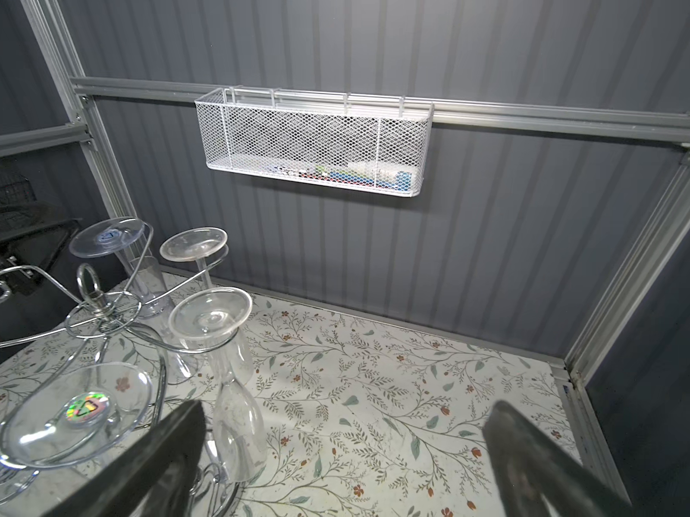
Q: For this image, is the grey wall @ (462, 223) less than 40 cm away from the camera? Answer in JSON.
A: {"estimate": false}
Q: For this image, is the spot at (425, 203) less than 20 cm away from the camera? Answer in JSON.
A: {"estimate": false}
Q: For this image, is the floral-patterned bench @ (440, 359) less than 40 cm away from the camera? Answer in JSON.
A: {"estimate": false}
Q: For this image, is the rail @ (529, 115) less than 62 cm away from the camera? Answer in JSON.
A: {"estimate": true}
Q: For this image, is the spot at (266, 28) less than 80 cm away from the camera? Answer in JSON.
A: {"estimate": true}
